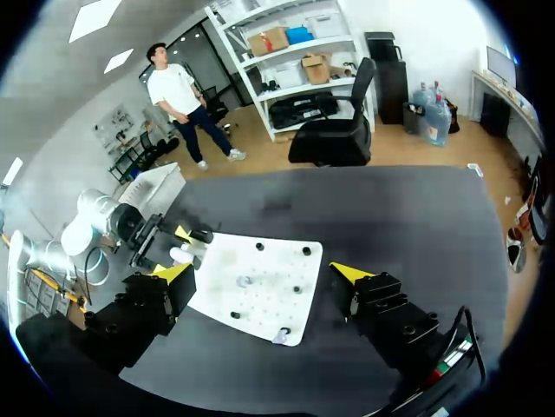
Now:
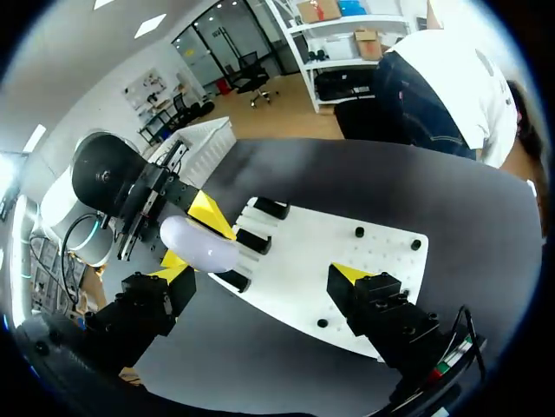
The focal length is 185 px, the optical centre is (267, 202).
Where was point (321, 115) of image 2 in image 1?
[277, 144]
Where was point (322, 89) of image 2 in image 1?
[276, 118]
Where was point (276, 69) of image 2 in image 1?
[235, 101]
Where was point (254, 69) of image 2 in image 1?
[214, 103]
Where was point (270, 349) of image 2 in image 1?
[205, 339]
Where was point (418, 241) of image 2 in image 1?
[307, 248]
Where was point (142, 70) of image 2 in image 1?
[111, 107]
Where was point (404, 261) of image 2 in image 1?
[297, 266]
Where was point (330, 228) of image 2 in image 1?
[241, 246]
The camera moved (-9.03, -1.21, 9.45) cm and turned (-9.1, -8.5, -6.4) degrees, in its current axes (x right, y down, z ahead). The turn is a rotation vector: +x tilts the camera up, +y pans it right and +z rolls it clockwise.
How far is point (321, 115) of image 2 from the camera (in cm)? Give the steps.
In image 1: (277, 144)
Lens distortion: too large to triangulate
Depth by eye ≈ 177.5 cm
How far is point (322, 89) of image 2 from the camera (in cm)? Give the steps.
In image 1: (276, 118)
Lens distortion: too large to triangulate
Depth by eye ≈ 158.7 cm
